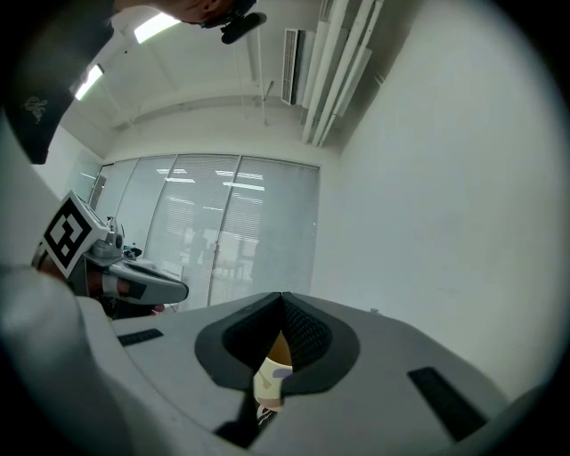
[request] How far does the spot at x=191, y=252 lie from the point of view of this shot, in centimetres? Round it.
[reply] 137 cm from the camera.
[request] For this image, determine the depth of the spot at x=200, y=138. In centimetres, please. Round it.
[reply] That's 170 cm.
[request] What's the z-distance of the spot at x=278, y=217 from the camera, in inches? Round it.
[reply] 60 in or so.
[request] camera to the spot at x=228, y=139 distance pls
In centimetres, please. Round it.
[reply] Estimated at 171 cm.
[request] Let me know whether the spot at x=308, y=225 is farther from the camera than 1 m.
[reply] yes
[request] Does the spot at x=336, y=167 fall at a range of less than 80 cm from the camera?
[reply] no
